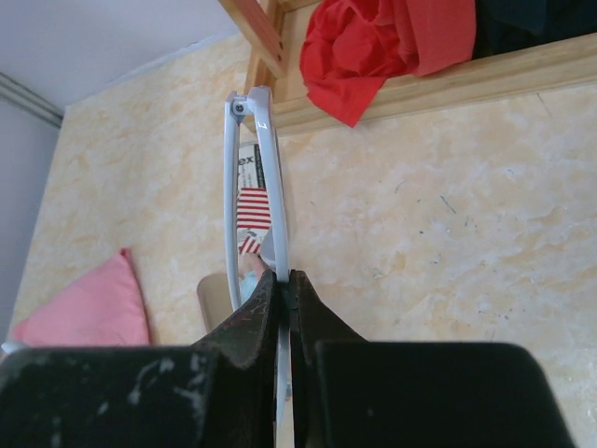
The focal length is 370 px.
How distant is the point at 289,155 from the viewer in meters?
0.482

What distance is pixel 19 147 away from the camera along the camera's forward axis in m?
0.739

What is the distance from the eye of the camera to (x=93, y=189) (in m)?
0.650

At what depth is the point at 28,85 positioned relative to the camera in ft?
2.444

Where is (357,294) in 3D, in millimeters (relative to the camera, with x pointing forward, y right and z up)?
(385, 62, -71)

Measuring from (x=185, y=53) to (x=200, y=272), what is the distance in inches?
16.49

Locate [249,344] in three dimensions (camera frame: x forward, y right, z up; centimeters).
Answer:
(7.6, -1.0, -2.4)

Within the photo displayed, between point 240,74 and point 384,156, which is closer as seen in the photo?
point 384,156

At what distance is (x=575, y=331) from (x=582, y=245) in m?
0.075

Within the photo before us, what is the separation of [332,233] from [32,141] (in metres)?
0.720

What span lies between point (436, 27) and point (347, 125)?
167 millimetres

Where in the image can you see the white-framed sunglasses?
(277, 173)

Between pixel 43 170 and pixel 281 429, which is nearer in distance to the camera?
pixel 281 429

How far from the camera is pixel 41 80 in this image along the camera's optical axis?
73.2 centimetres

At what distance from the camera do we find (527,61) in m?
0.333

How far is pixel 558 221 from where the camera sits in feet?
1.069

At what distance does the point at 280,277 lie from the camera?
0.128 meters

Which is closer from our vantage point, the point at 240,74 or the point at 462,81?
the point at 462,81
